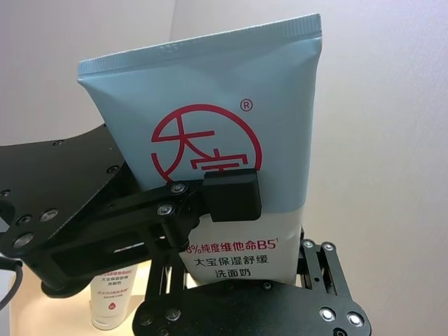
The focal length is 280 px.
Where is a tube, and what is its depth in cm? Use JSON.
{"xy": [110, 288], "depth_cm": 35.2}
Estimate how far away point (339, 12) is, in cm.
34.6
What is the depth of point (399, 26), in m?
0.296
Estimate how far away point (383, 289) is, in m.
0.322
